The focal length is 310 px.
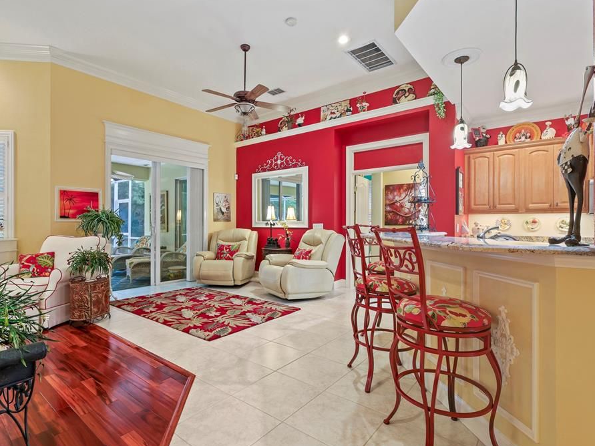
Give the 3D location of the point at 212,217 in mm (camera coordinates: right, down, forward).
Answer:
(-1801, -118, 6488)

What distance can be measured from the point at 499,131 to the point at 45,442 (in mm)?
6273

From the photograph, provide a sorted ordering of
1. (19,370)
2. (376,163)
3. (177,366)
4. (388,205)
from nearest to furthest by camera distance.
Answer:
(19,370) → (177,366) → (376,163) → (388,205)

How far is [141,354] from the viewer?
2.87 meters

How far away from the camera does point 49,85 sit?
413 centimetres

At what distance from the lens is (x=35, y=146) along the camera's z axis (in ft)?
13.4

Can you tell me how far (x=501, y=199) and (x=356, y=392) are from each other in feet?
13.5

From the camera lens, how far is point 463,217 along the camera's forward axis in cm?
506

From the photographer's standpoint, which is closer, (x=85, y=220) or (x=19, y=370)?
(x=19, y=370)

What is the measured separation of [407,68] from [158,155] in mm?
4315

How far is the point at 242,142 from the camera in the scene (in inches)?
268

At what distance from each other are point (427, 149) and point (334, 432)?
4.13 meters

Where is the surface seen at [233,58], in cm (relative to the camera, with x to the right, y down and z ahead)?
(-93, -237, 448)

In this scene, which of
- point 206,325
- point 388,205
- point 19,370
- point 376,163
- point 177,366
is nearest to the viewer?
point 19,370

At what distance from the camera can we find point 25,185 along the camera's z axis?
406 cm

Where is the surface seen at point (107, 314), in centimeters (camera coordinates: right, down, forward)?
(-248, 119, 398)

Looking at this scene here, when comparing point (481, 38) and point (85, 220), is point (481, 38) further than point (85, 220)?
No

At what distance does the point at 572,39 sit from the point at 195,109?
5.54 meters

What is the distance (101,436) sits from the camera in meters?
1.78

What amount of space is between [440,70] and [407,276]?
232 centimetres

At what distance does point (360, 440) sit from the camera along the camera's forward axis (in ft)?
5.75

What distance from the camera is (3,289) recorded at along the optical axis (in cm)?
137

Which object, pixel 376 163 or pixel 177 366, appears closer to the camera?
pixel 177 366
